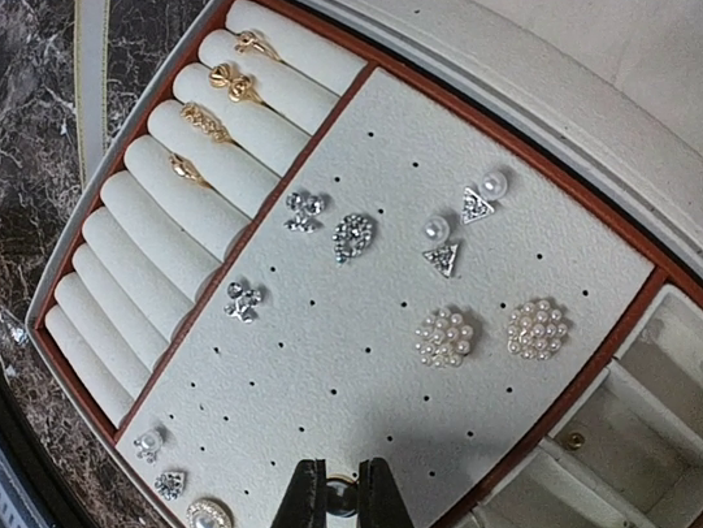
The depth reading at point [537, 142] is ten centimetres.
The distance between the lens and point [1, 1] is twenty-nine centimetres.
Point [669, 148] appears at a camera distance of nine centimetres.
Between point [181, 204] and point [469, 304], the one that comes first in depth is point [469, 304].
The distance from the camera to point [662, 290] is nine centimetres.
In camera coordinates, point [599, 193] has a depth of ten centimetres.
